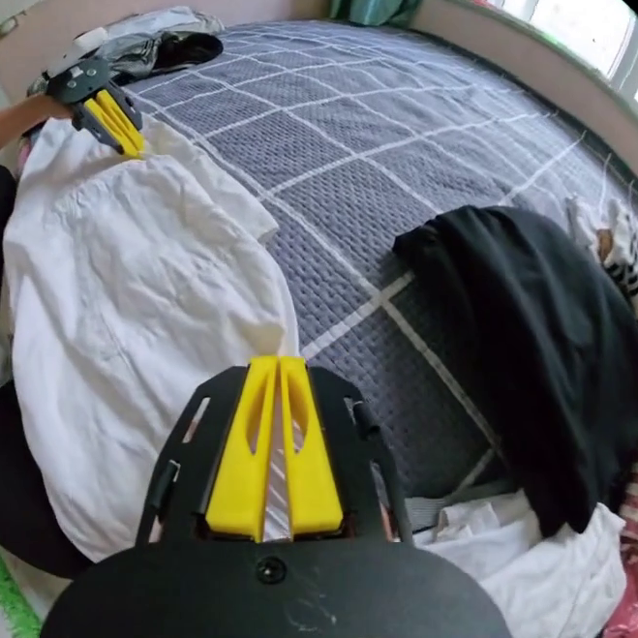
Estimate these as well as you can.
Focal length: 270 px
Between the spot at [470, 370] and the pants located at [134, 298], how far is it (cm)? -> 30.8 centimetres
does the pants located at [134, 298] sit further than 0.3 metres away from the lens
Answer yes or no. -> no
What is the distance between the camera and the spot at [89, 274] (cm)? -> 19.9 centimetres
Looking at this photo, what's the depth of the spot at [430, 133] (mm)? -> 432 millimetres
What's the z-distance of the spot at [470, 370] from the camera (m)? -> 0.238 metres
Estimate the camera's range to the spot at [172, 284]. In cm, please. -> 19.7 centimetres
